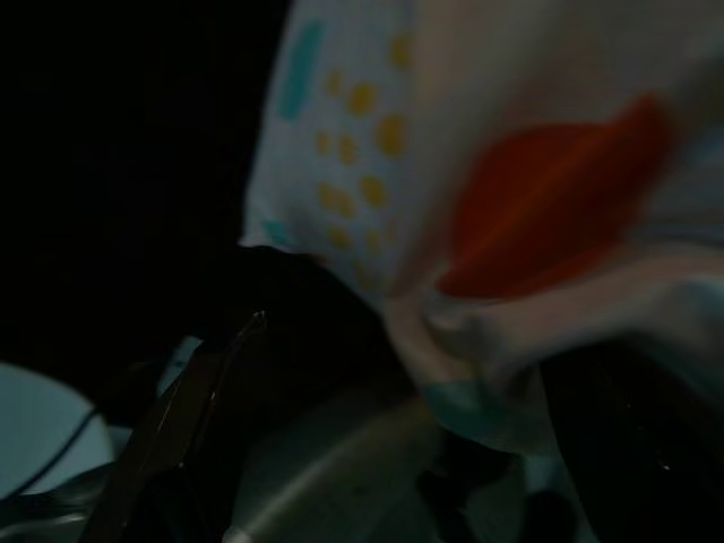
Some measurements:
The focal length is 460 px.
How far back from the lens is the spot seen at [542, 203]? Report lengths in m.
0.078 meters
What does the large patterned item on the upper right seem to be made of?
It seems to be made of soft fabric.
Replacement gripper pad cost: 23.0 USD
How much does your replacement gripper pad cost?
The replacement gripper pad costs 23.0 USD.
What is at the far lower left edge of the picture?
A pale rounded object with a dark line
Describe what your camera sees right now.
The view is very dark and somewhat blurry. A pale cloth with yellow dots, teal marks and a large red-orange patch hangs across the upper right, with dark gripper-like shapes near the bottom. A pale rounded object with a dark line across it sits at the lower left, and a dull, curved greyish surface lies below the cloth.
